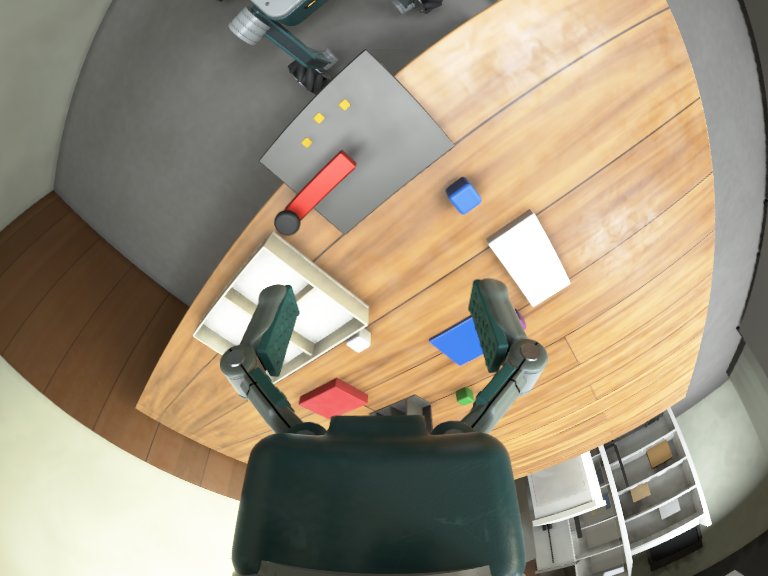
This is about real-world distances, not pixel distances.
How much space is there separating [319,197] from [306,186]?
1.7 centimetres

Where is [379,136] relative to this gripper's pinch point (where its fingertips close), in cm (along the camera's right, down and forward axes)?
(-0.4, -16.1, 17.0)

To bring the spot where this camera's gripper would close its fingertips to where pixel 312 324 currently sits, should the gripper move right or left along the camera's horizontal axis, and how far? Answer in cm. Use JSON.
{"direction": "left", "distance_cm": 11.4}

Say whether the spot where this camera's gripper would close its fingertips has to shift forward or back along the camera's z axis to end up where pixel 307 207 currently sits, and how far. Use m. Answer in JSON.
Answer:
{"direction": "forward", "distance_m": 0.179}

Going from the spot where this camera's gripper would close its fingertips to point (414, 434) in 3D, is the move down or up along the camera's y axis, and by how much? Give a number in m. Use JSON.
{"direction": "down", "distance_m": 0.028}

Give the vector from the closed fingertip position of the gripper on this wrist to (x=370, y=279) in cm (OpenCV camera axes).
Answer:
(-1.8, -1.5, 30.3)

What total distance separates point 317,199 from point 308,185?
0.057 ft

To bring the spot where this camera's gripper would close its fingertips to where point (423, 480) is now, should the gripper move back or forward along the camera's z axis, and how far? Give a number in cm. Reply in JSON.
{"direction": "back", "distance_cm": 7.2}

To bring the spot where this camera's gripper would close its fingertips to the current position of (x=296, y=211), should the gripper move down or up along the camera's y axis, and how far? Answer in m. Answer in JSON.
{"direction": "up", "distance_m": 0.083}

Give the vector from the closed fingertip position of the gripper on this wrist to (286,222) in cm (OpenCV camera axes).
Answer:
(-9.8, -6.9, 17.2)

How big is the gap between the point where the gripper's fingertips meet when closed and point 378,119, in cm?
23.6

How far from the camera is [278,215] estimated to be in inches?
11.35

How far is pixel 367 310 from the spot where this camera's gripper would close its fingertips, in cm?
32.7

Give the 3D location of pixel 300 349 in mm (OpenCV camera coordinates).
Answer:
(-136, 100, 477)

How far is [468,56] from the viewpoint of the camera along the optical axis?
9.31 inches

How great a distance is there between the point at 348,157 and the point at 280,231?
10.2 centimetres

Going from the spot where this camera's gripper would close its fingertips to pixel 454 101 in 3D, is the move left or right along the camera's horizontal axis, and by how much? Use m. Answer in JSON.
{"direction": "right", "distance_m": 0.074}

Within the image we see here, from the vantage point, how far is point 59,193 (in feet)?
3.193

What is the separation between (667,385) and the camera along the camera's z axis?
0.715 metres

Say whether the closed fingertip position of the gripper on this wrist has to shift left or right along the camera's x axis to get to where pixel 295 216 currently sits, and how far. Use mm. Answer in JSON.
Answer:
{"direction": "left", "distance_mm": 88}
